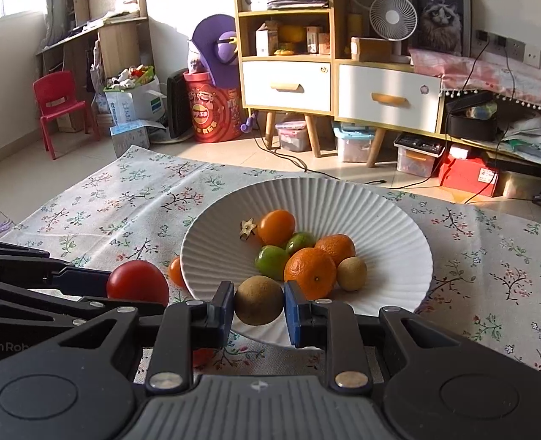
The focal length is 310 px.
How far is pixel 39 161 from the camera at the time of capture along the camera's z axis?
58.59 inches

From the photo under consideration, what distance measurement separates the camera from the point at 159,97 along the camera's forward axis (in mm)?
1534

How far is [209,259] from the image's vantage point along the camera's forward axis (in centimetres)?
25.5

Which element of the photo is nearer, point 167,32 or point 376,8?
point 376,8

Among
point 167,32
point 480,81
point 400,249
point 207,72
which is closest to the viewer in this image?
point 400,249

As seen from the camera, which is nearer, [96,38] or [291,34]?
[291,34]

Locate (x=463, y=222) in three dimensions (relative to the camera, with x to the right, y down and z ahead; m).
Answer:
(0.225, 0.003, 0.318)

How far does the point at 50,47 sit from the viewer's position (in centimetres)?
150.1

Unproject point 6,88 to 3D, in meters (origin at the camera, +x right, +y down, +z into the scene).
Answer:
(-1.903, -0.950, 1.523)

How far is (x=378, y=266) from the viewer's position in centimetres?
25.7

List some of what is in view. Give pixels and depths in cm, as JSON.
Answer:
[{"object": "small brown round fruit", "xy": [259, 300], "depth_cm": 13.4}]

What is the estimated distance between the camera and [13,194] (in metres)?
1.169

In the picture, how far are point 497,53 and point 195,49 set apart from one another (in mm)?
1286

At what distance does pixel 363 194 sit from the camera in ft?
1.032

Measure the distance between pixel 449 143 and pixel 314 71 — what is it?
1.792ft

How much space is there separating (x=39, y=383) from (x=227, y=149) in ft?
4.451

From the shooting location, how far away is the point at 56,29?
161.0cm

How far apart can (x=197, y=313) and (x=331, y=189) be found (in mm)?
253
